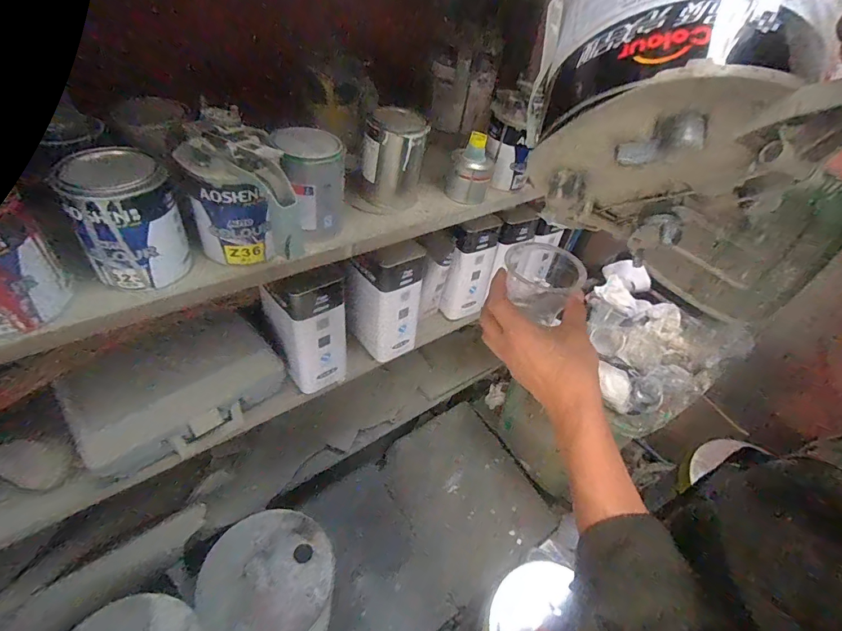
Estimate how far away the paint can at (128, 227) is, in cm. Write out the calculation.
Endpoints: (92, 148), (162, 288)
Physical span ≈ 18.7 cm
Apparent span = √((162 - 92)² + (288 - 148)²) = 157 px
Focal length ≈ 410 px
Distance = focal length · physical span / apparent span = 410 · 18.7 / 157 = 48.8 cm
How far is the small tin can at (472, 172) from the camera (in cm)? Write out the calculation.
Endpoints: (483, 132), (461, 204)
Physical span ≈ 14.0 cm
Apparent span = √((483 - 461)² + (204 - 132)²) = 75 px
Distance = focal length · physical span / apparent span = 410 · 14.0 / 75 = 76.5 cm
